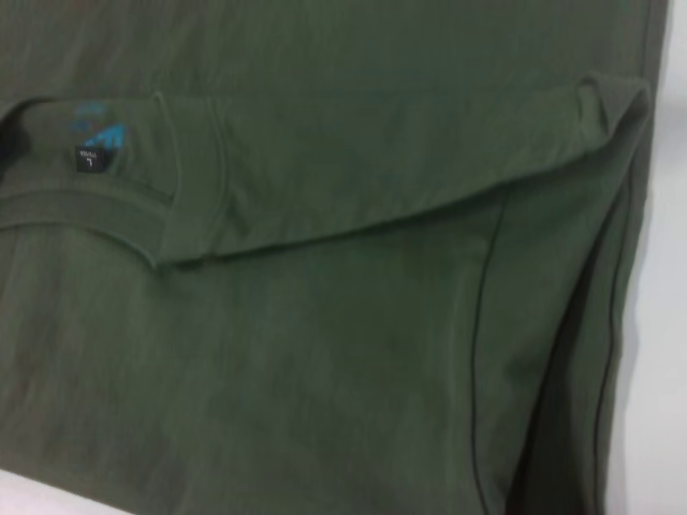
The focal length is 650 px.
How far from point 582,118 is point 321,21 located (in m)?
0.16

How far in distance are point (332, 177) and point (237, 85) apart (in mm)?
87

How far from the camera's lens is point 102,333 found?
0.31m

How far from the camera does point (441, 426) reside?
233mm

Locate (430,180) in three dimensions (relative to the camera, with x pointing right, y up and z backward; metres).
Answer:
(0.034, 0.033, -0.270)

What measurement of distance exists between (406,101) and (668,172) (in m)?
0.11

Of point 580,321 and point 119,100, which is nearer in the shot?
point 580,321

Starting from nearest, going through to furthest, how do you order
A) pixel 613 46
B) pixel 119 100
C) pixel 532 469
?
pixel 532 469 → pixel 613 46 → pixel 119 100

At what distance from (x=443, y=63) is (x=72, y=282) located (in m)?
0.21

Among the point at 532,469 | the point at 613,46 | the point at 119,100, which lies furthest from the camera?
the point at 119,100

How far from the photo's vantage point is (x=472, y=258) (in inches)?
9.98

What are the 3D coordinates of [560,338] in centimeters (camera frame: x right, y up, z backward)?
(7.5, -2.8, -23.2)

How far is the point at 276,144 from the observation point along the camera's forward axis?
12.25 inches

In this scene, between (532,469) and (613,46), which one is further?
(613,46)

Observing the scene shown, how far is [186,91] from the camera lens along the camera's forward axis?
1.150ft

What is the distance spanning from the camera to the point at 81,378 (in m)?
0.30

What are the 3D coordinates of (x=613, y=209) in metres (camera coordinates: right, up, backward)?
(0.098, 0.018, -0.243)

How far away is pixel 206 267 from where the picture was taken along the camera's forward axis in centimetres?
30.0

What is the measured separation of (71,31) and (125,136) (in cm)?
11.0

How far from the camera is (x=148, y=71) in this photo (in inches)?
14.52

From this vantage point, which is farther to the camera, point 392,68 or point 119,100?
point 119,100

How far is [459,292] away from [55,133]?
258 millimetres

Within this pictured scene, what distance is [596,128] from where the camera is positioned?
23.2cm
